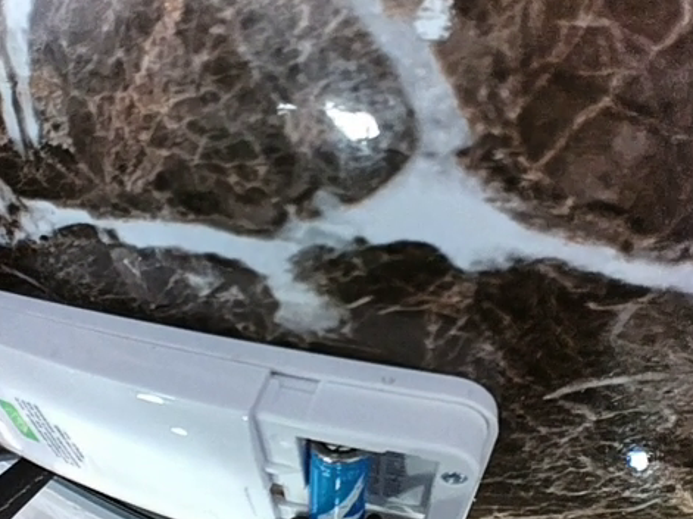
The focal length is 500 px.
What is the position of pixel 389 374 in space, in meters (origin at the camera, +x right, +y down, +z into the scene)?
(0.006, 0.017, 0.074)

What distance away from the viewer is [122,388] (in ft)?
0.245

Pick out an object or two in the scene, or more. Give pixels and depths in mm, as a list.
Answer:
- blue battery [334, 512]: 76 mm
- remote control [171, 412]: 74 mm

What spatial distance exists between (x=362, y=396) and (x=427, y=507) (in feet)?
0.086

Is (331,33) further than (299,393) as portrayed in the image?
No

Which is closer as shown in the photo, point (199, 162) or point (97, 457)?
point (199, 162)

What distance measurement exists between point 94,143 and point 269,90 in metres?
0.031

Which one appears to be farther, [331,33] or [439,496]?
[439,496]

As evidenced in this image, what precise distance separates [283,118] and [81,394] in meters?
0.061

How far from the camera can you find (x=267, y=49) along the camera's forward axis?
53 mm

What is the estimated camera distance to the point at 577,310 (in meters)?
0.061

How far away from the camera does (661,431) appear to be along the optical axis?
69 millimetres

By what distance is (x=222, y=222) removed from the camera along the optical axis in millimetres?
70

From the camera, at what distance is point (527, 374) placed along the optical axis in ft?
0.229

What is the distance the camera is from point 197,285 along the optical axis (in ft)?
0.259

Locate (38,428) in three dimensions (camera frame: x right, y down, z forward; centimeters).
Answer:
(-6.9, 3.7, 9.4)

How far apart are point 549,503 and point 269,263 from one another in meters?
0.073

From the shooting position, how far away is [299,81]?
0.179 ft
